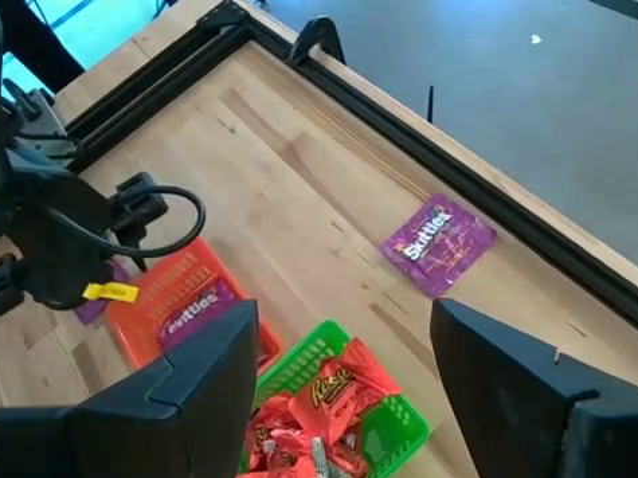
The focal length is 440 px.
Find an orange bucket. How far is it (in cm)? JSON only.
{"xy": [188, 286], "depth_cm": 44.3}
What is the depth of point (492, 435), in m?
0.079
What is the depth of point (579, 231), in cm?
37.6
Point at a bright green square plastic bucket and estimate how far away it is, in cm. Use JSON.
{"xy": [394, 430], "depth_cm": 34.3}
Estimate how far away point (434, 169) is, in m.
0.441
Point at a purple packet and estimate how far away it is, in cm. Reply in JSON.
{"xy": [445, 236], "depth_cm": 40.6}
